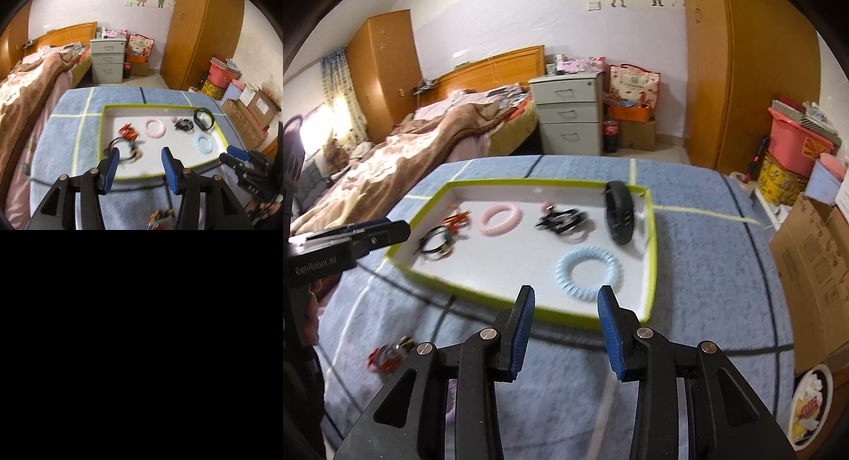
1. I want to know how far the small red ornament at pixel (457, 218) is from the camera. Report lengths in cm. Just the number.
25.4
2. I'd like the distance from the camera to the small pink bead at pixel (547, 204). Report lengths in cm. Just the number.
24.6
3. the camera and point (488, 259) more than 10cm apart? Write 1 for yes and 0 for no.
1
